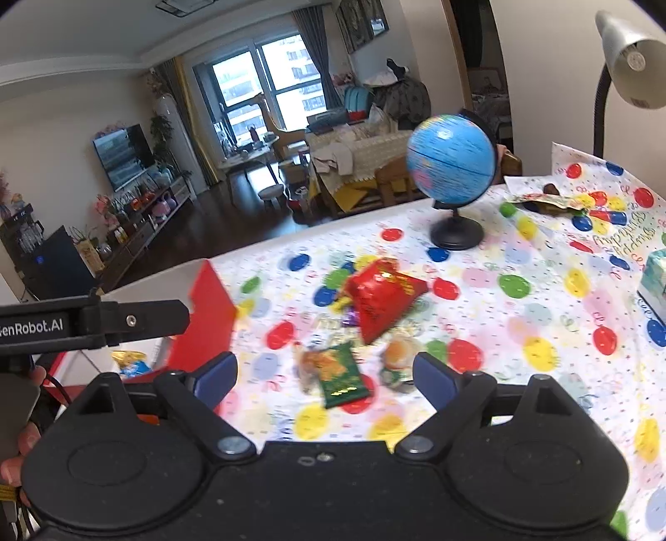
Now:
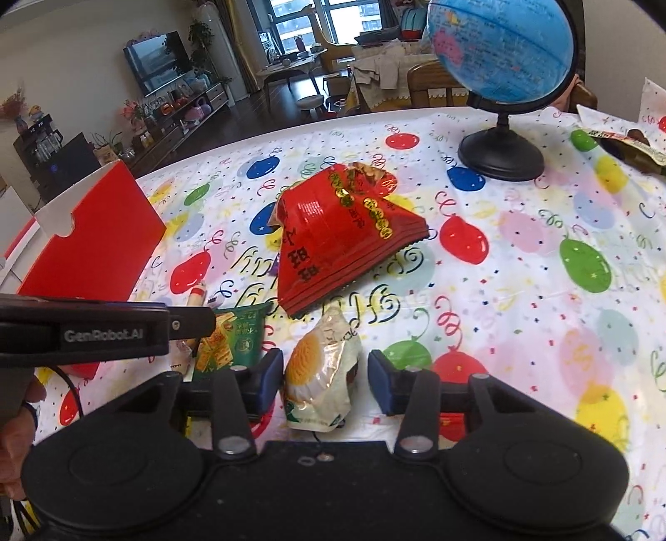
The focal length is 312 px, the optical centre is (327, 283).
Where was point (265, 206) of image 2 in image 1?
[318, 289]
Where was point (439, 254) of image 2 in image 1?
[434, 298]
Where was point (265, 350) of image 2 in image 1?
[359, 363]
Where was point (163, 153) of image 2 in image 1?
[137, 248]
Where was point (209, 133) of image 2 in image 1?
[176, 227]
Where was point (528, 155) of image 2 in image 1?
[473, 231]
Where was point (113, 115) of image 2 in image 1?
[87, 209]
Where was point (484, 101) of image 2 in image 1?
[443, 204]
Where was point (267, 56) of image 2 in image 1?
[222, 147]
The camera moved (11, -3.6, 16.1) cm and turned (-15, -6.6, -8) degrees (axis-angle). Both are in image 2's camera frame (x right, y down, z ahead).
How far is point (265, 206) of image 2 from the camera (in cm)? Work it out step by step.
Same point in image 1: (318, 289)
Lens distortion: small
Corrected for the turn = (318, 289) rotated by (15, 6.6, 8) degrees = (359, 207)
Shift in x = 359 - 265 = 94 px
Pixels from centre = 359 - 327 = 32 px
Depth = (focal length * move right - pixels from centre * move ahead) / shift = (312 * 11 - 32 * 16.1) / 94 = (3432 - 515.2) / 94 = 2916.8 / 94 = 31.0 cm
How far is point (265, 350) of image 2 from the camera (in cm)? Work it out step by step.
Same point in image 1: (359, 363)
Lens distortion: small
Corrected for the turn = (359, 363) rotated by (15, 6.6, 8) degrees = (389, 286)
Shift in x = 389 - 265 = 124 px
Pixels from centre = 389 - 327 = 62 px
Depth = (focal length * move right - pixels from centre * move ahead) / shift = (312 * 11 - 62 * 16.1) / 124 = (3432 - 998.2) / 124 = 2433.8 / 124 = 19.6 cm
